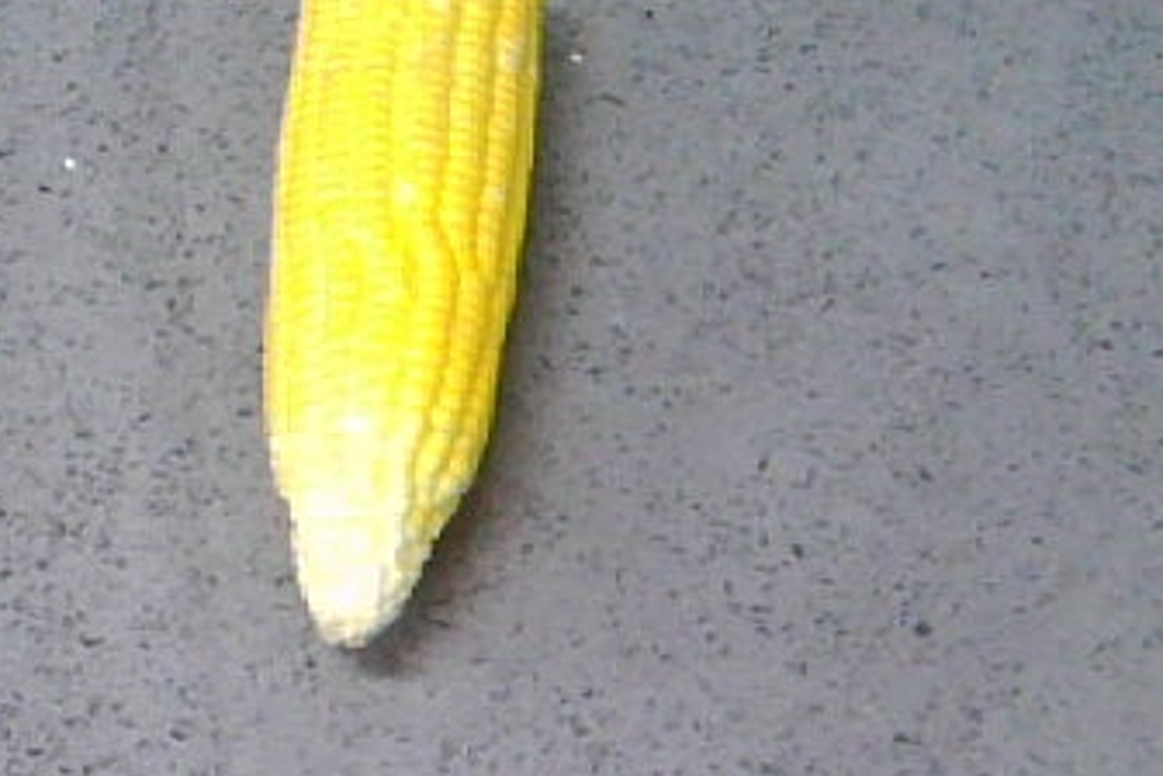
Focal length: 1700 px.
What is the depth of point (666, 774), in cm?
29.9
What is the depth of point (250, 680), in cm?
30.7
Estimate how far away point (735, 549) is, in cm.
32.7
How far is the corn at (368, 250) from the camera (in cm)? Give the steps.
True span ≈ 4.6 cm
Opposite edges: (274, 240), (518, 267)
Span in pixels = √((518 − 274)² + (267 − 240)²) = 245 px
Depth = focal length × true span / span in pixels = 1700 × 4.6 / 245 = 31.9 cm
